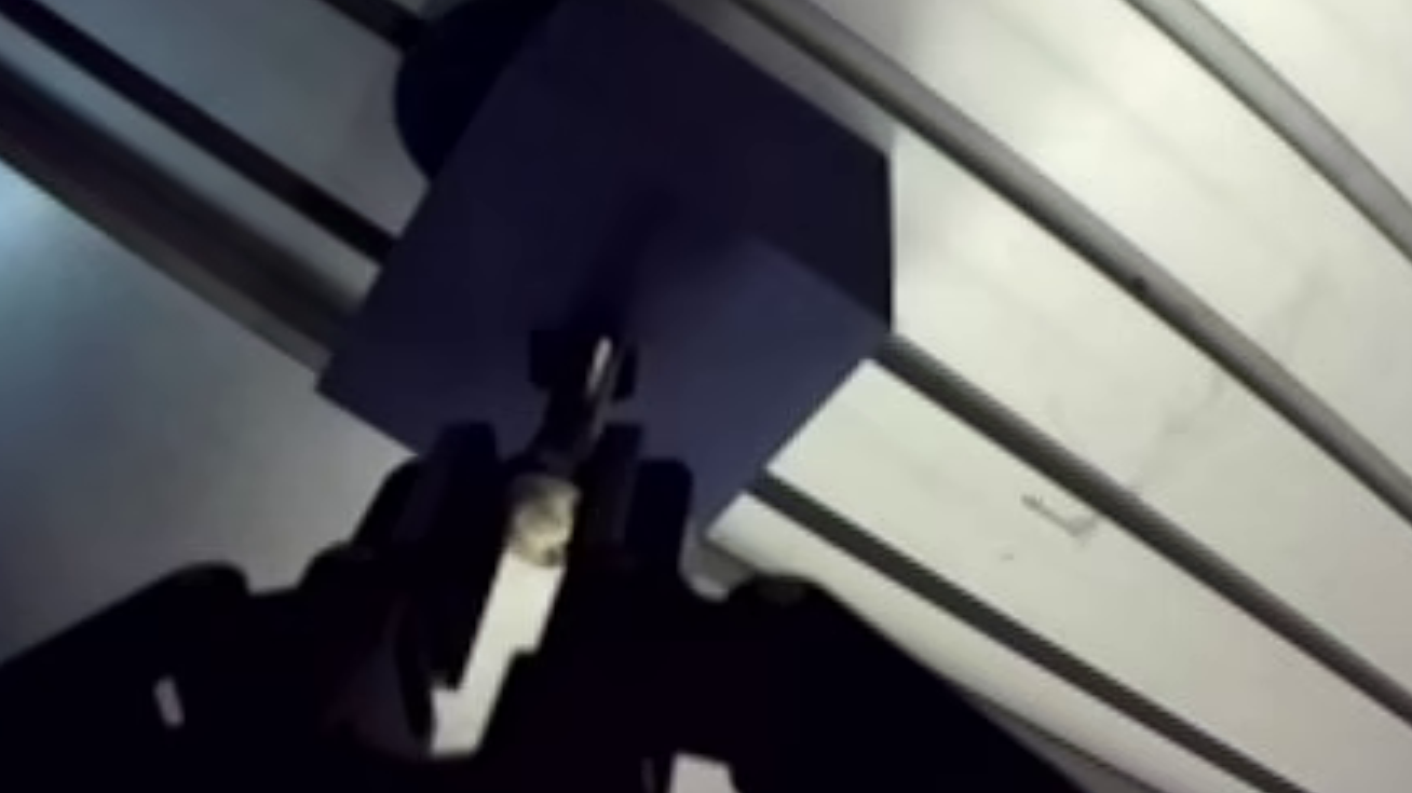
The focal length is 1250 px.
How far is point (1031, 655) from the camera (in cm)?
33.2
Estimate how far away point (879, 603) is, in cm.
32.4
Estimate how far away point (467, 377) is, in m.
0.208
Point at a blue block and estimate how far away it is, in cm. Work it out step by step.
Location: (655, 208)
Edges: (433, 189), (887, 308)
Apparent size = √((887 - 433)² + (308 - 189)²) = 469 px
Actual size ≈ 7.5 cm
Depth = focal length × actual size / apparent size = 1250 × 7.5 / 469 = 20.0 cm
